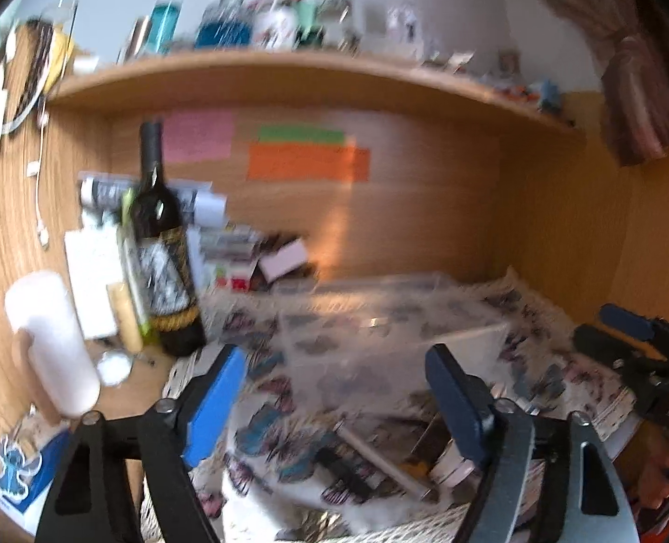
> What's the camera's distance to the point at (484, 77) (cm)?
~32.7 cm
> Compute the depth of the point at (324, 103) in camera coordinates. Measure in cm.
~39.0 cm
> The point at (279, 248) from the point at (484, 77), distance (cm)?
~42.7 cm
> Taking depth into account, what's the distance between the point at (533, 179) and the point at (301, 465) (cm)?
~58.1 cm
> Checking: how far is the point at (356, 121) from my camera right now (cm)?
~43.2 cm
